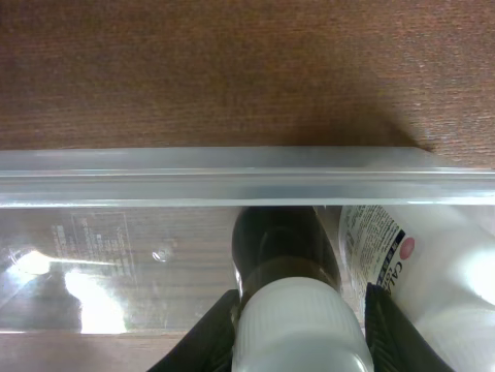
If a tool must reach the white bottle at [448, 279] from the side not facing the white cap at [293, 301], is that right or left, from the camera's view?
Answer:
right
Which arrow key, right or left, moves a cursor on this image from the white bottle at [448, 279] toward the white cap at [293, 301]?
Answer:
left
